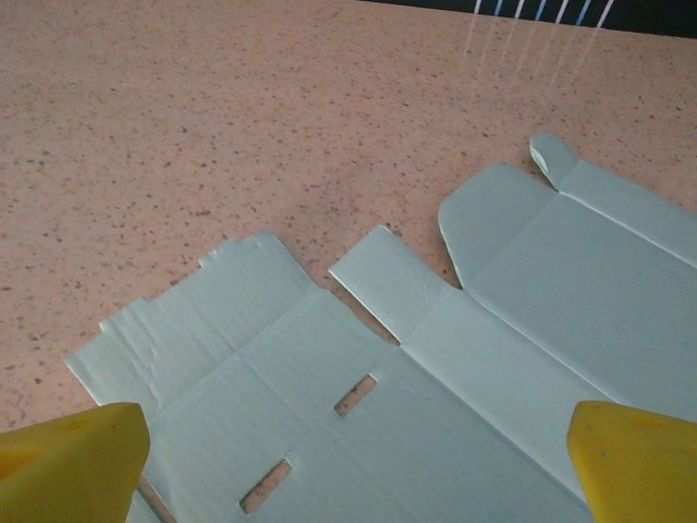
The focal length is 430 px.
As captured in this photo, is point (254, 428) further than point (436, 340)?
No

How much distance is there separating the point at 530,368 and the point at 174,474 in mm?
144

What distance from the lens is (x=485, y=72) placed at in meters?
0.324

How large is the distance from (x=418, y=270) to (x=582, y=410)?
115 millimetres

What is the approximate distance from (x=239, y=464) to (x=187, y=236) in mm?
113

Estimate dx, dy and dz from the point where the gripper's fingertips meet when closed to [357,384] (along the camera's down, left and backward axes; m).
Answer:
(0.013, -0.002, -0.079)

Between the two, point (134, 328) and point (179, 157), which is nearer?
point (134, 328)

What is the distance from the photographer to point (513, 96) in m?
0.306

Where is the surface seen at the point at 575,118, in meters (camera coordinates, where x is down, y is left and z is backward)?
(-0.102, -0.156, -0.293)

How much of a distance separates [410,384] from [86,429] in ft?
0.398

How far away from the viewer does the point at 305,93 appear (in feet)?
0.968

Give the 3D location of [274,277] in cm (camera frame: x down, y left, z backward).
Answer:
(0.5, 3.5, -19.8)

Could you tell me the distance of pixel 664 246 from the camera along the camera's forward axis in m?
0.225

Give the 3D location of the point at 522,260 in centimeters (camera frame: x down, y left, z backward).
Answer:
(-0.2, -8.7, -21.4)

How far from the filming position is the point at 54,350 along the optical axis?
0.173 m

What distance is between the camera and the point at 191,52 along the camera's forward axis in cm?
32.1

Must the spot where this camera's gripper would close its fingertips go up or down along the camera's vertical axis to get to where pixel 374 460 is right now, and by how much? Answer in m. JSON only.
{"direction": "down", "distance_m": 0.036}

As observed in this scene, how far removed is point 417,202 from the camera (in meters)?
0.236

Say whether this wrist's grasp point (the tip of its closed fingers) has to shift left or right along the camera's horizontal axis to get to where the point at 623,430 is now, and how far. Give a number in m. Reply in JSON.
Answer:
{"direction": "right", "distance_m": 0.048}

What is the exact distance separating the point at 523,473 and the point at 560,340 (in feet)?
0.204

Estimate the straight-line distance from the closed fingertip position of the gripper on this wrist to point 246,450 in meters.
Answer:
0.080

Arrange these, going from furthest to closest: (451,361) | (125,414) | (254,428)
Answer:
(451,361) → (254,428) → (125,414)

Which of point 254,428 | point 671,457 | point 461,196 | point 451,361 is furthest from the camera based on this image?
point 461,196

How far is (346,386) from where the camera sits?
0.560 ft

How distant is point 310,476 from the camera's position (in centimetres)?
15.0

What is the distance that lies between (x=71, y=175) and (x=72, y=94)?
0.279 ft

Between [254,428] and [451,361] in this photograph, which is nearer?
[254,428]
